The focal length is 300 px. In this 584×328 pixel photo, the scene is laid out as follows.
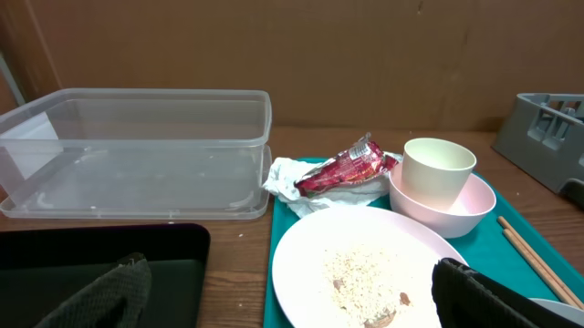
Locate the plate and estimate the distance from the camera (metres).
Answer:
(306, 249), 0.312 metres

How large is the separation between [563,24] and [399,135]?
339 mm

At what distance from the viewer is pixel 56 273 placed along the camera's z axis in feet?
0.928

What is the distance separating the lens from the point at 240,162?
33.0 cm

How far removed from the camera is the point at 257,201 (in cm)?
37.9

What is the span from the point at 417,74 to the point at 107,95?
0.540 m

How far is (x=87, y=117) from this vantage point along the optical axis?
1.536 ft

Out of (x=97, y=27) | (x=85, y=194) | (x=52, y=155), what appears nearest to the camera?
(x=52, y=155)

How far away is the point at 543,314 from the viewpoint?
0.198ft

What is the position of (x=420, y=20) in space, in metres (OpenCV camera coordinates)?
(0.222, -0.254, 0.516)

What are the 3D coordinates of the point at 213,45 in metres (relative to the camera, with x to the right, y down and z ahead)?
(-0.146, -0.217, 0.533)

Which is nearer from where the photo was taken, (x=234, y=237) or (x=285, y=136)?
(x=234, y=237)

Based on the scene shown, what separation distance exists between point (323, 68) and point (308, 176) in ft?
0.924

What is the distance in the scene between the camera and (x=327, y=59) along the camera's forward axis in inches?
21.58

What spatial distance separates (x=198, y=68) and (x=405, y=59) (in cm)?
38.8

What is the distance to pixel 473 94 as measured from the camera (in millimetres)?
588

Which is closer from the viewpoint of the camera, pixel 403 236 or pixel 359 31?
pixel 403 236

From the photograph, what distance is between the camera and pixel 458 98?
59.2cm
